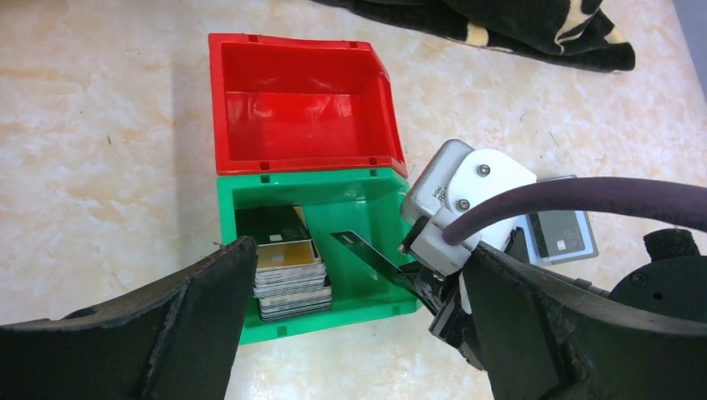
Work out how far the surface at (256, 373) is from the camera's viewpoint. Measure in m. 0.309 m
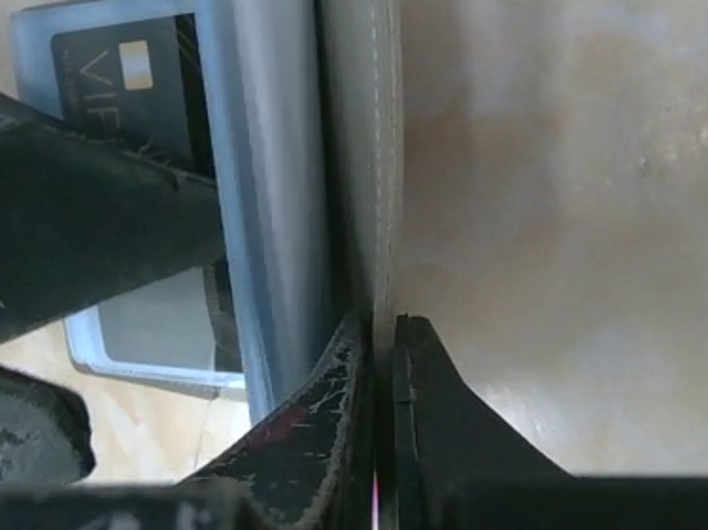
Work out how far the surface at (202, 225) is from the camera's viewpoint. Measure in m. 0.186 m
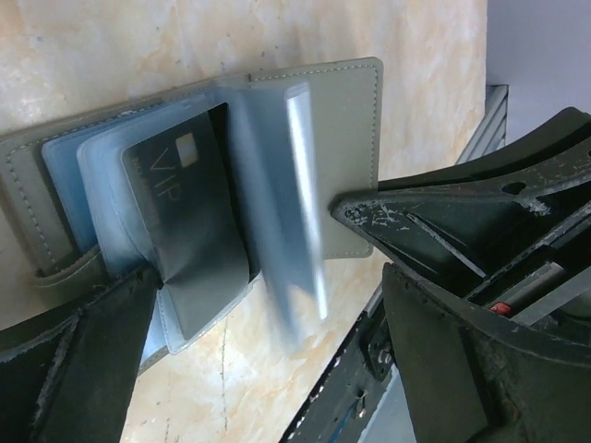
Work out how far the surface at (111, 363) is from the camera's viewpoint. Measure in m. 0.105 m
